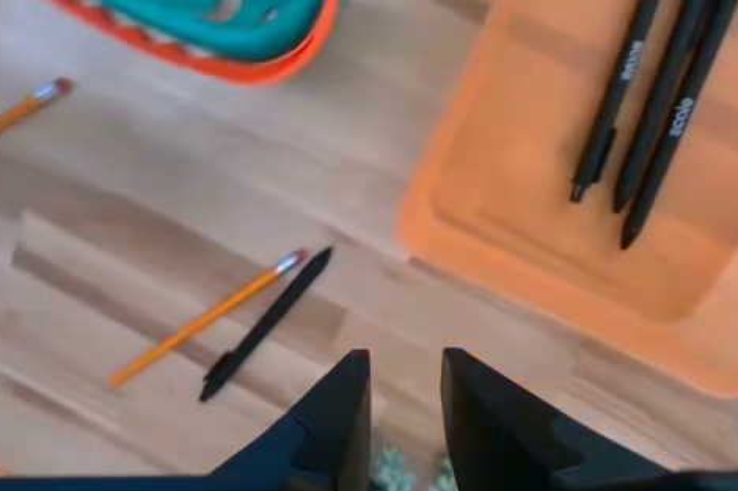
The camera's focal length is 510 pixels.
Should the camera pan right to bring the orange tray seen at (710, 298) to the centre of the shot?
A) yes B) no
A
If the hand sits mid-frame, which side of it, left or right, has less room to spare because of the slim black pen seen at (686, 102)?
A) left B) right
B
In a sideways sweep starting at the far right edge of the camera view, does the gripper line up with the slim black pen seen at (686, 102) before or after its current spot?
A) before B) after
A
